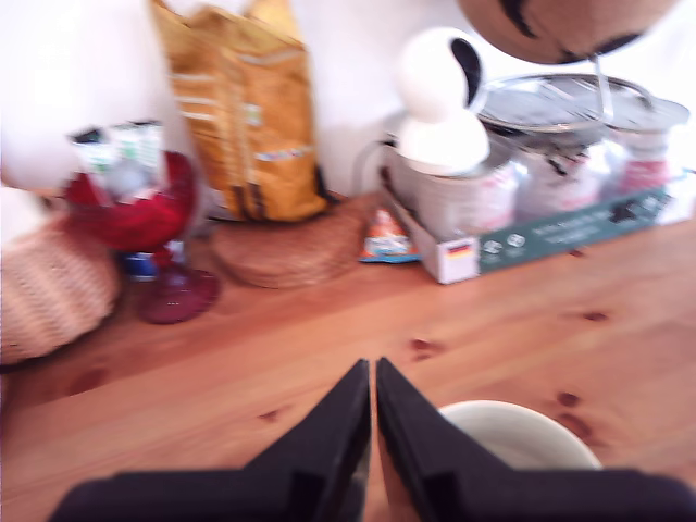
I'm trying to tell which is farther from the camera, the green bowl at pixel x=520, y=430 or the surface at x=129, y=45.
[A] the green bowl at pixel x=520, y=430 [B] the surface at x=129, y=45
B

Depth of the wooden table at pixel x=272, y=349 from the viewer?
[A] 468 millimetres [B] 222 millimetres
A

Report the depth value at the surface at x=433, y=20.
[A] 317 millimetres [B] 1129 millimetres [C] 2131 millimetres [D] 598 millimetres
D

